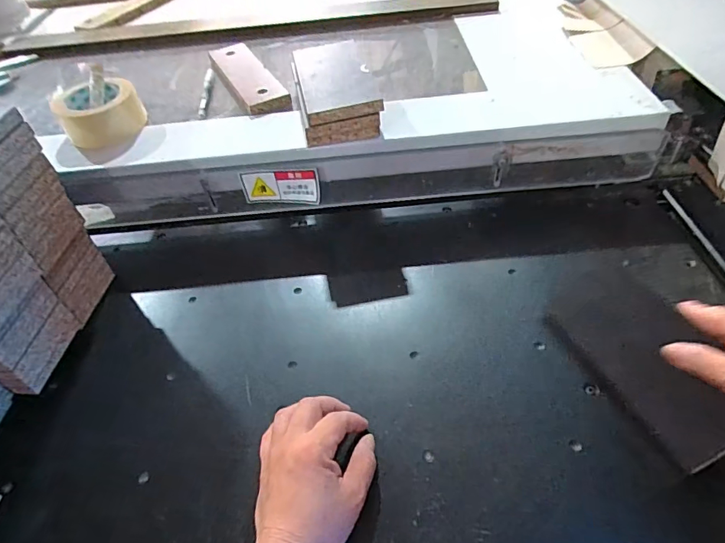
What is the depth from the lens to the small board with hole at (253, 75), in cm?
70.7
